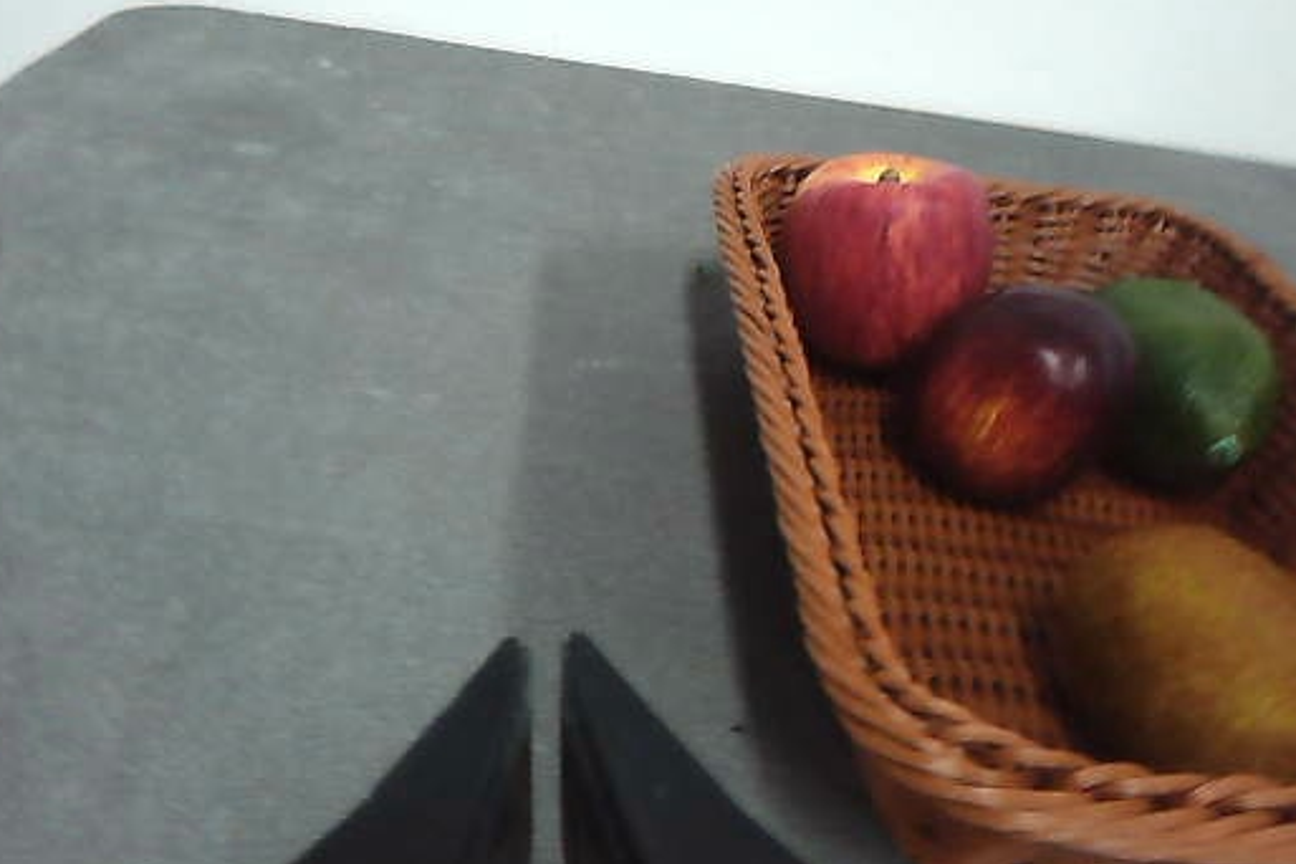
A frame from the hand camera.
Give me the width of the dark red fruit at (1016, 390), please. (in meters) 0.07
The green fruit at (1193, 375) or the golden fruit: which one is nearer the camera? golden fruit
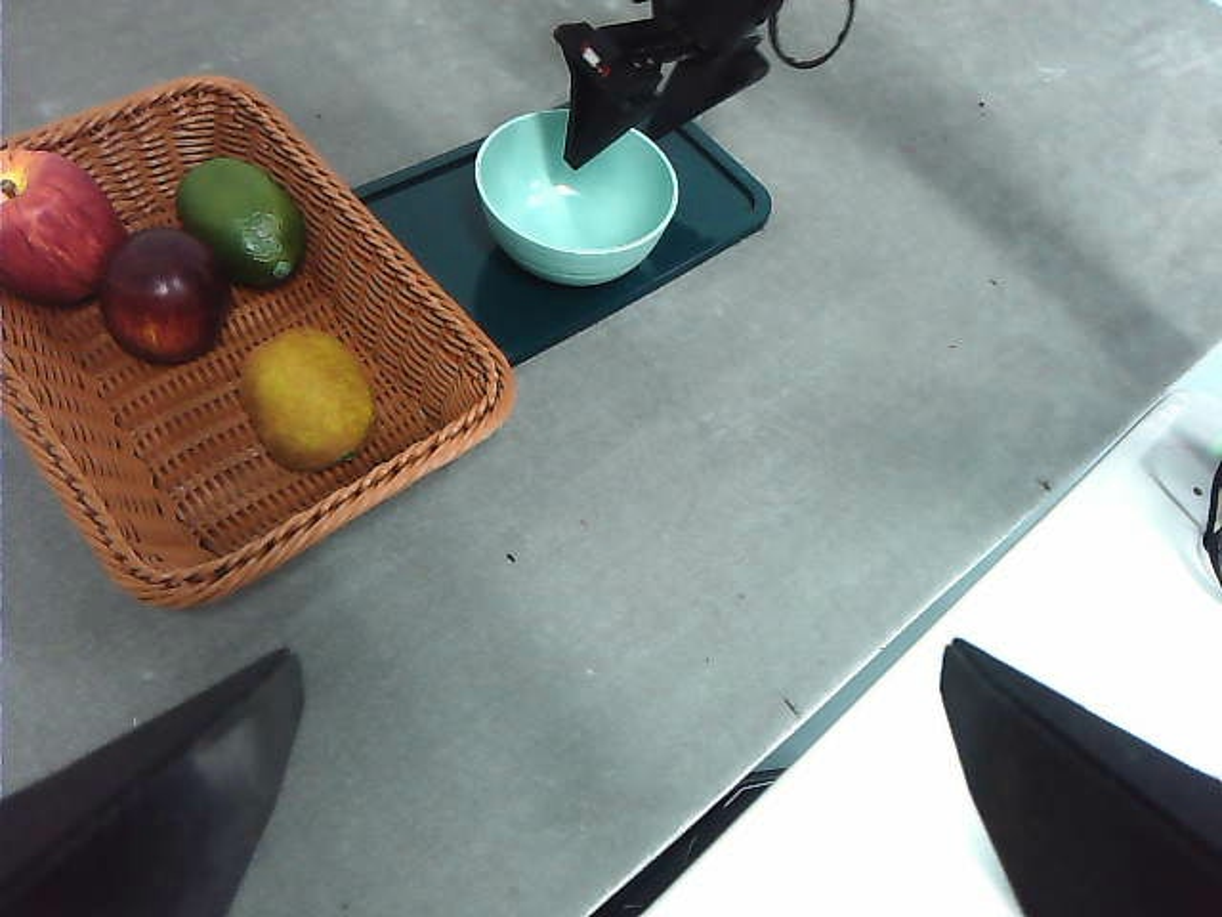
Give me the width of the green fruit, please. (in meters) 0.05
The orange fruit or the mint-green bowl: which one is nearer the camera? orange fruit
